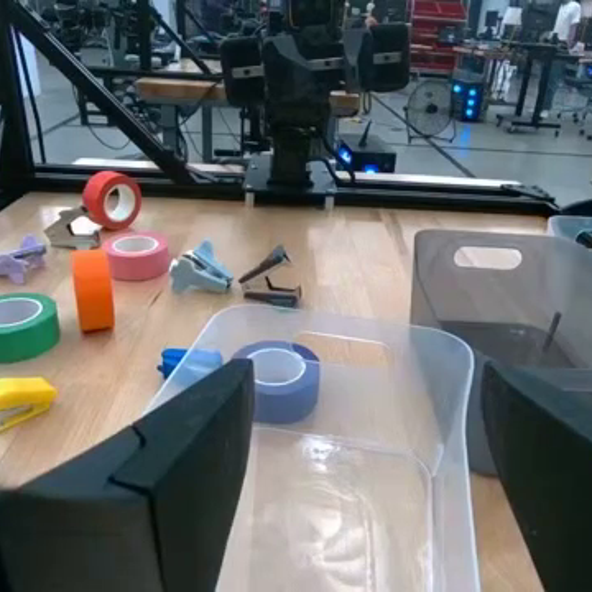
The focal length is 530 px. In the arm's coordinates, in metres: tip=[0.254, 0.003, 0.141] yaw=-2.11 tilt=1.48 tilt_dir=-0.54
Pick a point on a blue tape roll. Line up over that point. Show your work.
Blue tape roll: at (283, 360)
Where the gripper would land: below the image
Error right in the image ~ -0.033 m
Error up in the image ~ 0.209 m
Image right, in the arm's axes = (cos(yaw), sin(yaw)) = (cos(-2.11), sin(-2.11)) = (-0.513, -0.858)
Image up, in the arm's axes = (-sin(yaw), cos(yaw)) = (0.858, -0.513)
Move = error right * image right + error up * image up = -0.033 * (-0.513, -0.858) + 0.209 * (0.858, -0.513) = (0.196, -0.079) m
Goal = tip + move = (0.254, 0.003) + (0.196, -0.079) = (0.450, -0.076) m
Length of the move = sqrt(0.196**2 + (-0.079)**2) = 0.211 m
Lined up before the move (within 0.02 m)? 0.211 >= 0.02, so no
